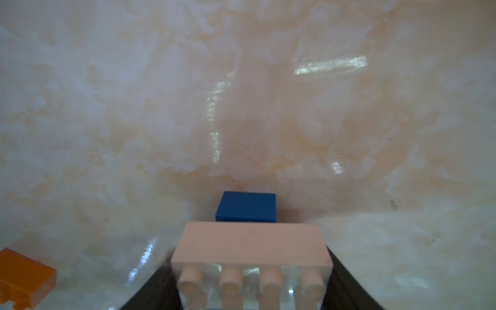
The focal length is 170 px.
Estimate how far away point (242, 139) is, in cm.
9.3
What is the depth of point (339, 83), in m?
0.08
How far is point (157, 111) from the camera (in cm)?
9.3
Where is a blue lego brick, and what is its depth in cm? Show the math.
Position in the image: (241, 207)
Opposite edges: (218, 206), (275, 207)
Size in the image = sqrt((275 - 218)**2 + (207 - 206)**2) = 57 px
Physical size ~ 3.1 cm
Depth = focal length * physical size / size in the image = 170 * 3.1 / 57 = 9.2 cm
